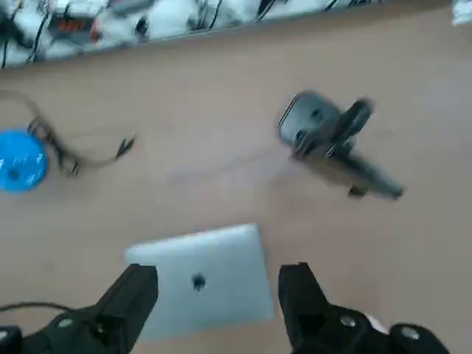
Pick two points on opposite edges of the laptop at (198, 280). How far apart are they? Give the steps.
Physical size ≈ 21.6 cm
Edge pixels: (190, 234), (208, 328)
Size in the image = sqrt((208 - 190)^2 + (328 - 234)^2) = 96 px
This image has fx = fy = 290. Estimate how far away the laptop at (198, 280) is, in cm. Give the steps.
Distance from the camera = focal length * physical size / size in the image = 290 * 21.6 / 96 = 65.2 cm
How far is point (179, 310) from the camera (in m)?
0.633
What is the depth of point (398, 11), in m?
0.623
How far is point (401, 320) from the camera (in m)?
0.635
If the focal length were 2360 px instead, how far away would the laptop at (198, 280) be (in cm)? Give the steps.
Distance from the camera = focal length * physical size / size in the image = 2360 * 21.6 / 96 = 531.0 cm
